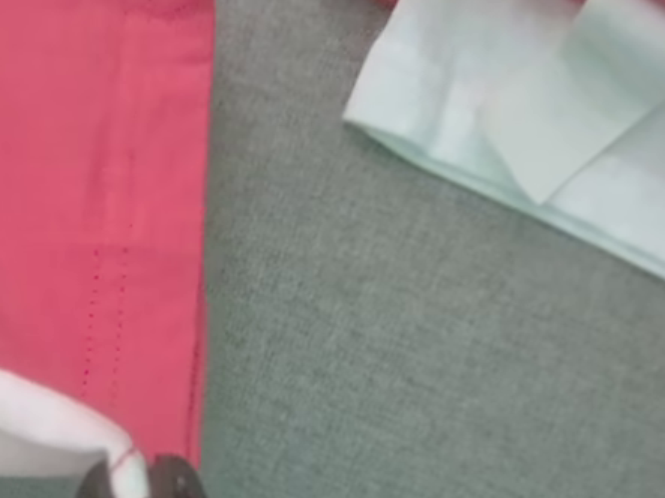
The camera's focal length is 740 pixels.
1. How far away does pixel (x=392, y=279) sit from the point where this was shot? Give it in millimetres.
Approximately 189 mm.
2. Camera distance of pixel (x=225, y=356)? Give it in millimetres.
Approximately 176 mm.
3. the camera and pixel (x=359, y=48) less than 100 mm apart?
No.
